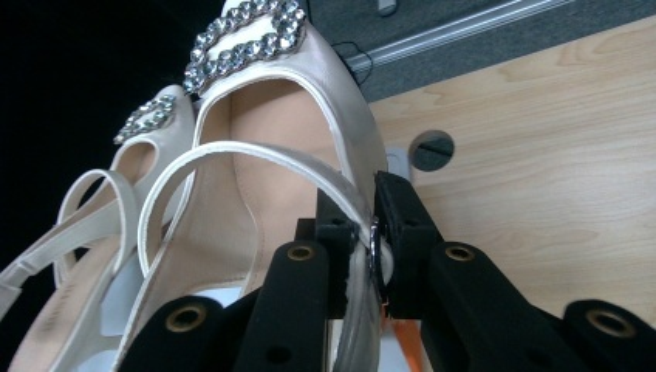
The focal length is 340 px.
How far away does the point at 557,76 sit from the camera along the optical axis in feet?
1.07

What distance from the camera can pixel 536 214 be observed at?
0.971 ft

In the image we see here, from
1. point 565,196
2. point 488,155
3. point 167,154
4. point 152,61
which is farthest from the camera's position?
point 152,61

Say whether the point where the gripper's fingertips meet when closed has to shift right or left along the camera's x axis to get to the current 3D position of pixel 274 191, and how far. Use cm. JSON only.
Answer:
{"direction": "left", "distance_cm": 3.2}

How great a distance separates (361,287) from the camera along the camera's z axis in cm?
7.6

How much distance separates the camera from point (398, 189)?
0.09 meters

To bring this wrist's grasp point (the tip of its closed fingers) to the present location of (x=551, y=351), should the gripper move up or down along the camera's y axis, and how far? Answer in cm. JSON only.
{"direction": "down", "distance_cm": 1.7}

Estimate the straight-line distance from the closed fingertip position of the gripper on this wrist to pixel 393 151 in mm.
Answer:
276

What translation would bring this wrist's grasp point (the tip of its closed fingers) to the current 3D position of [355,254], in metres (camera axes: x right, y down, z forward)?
(-0.002, 0.010, -0.033)

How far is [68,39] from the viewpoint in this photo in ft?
3.54

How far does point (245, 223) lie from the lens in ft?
0.48

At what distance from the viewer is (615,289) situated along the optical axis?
0.25m

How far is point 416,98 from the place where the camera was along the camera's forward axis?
39.7 centimetres

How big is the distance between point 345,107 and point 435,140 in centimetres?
29.8

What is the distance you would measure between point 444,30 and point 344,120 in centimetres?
124.0

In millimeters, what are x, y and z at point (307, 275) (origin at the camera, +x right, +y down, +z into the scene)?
(-4, 17, 62)

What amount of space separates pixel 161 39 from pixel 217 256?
1.43m

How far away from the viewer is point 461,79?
1.237ft

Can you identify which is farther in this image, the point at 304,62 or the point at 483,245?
the point at 483,245

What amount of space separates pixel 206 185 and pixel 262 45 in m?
0.07

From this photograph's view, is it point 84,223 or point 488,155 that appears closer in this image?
point 84,223

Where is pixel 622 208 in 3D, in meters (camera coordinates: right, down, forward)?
(0.237, 0.018, 0.268)

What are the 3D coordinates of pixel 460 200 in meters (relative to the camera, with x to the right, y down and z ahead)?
(0.131, 0.015, 0.333)

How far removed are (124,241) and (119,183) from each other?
0.04 m

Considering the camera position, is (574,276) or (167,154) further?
(574,276)

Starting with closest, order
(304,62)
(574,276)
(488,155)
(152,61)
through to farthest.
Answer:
(304,62)
(574,276)
(488,155)
(152,61)

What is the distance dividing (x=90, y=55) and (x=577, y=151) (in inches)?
54.98
